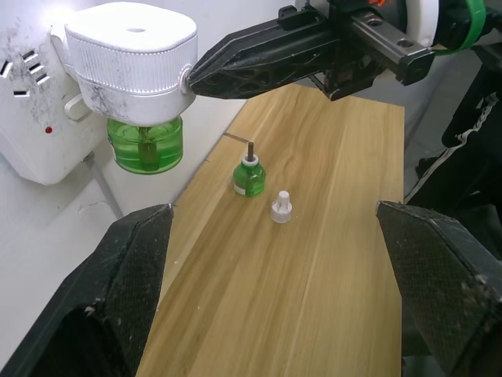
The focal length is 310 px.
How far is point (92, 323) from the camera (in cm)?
5.8
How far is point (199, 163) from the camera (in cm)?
46.4
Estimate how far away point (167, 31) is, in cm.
14.0
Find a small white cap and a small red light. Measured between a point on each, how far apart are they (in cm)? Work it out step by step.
Small white cap: pixel (281, 207), depth ≈ 37.7 cm
Small red light: pixel (49, 130), depth ≈ 16.9 cm
Offset across the image ≈ 15.8 cm
Depth offset = 37.7 - 16.9 = 20.8 cm
Distance = √(offset across the image² + depth offset²) = √(15.8² + 20.8²) = 26.1 cm
